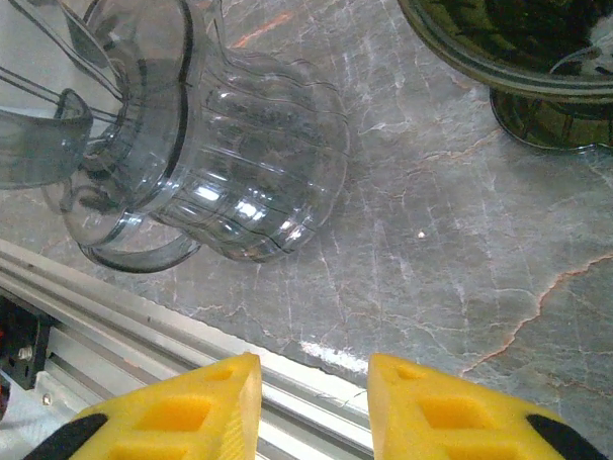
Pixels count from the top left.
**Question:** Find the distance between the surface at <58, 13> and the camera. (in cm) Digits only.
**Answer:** 10.1

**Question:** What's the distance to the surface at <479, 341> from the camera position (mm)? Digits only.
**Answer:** 157

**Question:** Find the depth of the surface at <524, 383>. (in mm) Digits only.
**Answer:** 147

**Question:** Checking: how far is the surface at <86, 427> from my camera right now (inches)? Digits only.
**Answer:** 2.4

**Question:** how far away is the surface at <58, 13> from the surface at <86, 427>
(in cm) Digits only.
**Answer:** 10.0

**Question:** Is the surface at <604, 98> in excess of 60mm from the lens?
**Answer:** Yes

